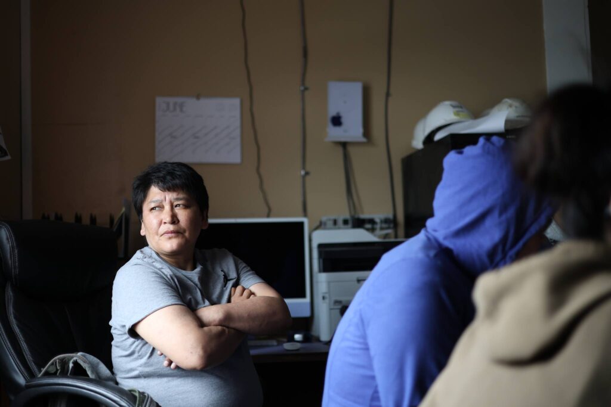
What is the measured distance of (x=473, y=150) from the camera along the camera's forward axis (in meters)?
1.08

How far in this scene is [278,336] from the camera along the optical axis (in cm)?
288

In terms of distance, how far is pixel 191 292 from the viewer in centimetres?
175

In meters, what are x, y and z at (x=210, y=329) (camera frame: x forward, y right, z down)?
(1.56, -0.26, 0.35)

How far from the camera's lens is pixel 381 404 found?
1.08 meters

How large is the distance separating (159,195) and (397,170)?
5.44 ft

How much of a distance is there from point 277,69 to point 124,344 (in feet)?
6.09

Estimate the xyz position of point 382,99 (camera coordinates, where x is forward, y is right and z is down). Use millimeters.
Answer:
(3160, 435, -584)

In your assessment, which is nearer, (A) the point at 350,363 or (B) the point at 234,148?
(A) the point at 350,363

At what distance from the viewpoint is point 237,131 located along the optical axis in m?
3.04

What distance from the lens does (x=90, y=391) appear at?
1539mm

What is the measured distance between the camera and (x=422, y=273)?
1021 mm

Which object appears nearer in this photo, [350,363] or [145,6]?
[350,363]

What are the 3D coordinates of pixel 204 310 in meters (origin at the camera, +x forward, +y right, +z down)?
(1.62, -0.29, 0.31)

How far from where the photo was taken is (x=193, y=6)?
3051mm

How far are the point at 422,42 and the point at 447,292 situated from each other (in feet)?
8.09

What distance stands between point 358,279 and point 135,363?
124 cm

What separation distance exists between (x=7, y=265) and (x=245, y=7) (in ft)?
6.32

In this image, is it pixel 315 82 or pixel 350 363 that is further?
pixel 315 82

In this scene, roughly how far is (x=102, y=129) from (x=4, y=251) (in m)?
1.32

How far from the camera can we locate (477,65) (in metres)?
3.24
